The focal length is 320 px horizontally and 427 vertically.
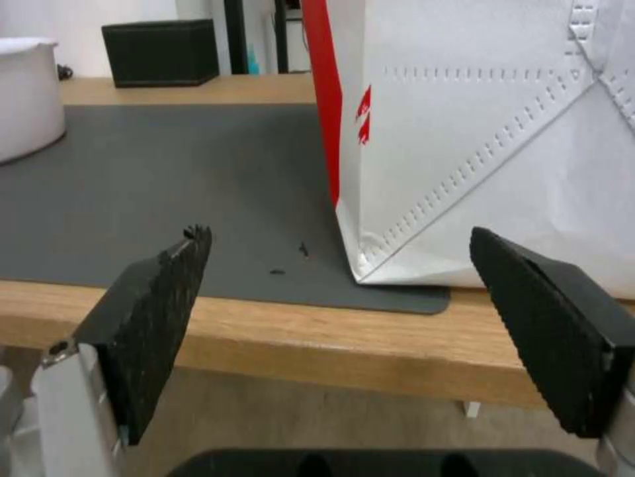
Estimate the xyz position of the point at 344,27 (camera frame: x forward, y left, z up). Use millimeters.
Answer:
(180, -15, 88)

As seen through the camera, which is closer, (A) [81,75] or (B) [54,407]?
(B) [54,407]

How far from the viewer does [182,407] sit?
1059 mm

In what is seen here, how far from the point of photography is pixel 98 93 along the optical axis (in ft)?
2.254

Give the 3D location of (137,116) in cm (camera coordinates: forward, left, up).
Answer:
(52.6, 30.0, 15.0)

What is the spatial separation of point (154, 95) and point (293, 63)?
1261 millimetres

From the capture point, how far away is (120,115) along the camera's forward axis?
0.537 m

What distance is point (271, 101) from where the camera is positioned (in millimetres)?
570

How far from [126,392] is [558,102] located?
0.201 m

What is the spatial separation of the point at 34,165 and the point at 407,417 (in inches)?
39.56

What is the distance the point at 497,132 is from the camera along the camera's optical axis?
0.170 metres

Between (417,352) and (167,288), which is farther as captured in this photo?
(417,352)

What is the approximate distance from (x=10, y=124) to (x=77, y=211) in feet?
0.539

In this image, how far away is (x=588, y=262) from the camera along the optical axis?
0.185m

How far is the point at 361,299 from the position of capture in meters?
0.212

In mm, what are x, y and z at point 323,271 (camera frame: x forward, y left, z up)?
(229, -3, -19)

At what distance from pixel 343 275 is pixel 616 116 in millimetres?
161

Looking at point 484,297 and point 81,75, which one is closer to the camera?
point 484,297

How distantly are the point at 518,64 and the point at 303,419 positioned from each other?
1.000 metres

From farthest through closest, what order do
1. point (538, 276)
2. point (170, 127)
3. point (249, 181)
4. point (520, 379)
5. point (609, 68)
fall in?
point (170, 127)
point (249, 181)
point (520, 379)
point (609, 68)
point (538, 276)

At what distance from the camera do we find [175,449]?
3.171 feet

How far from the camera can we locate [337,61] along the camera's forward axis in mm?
190

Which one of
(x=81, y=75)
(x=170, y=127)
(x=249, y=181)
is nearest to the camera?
(x=249, y=181)
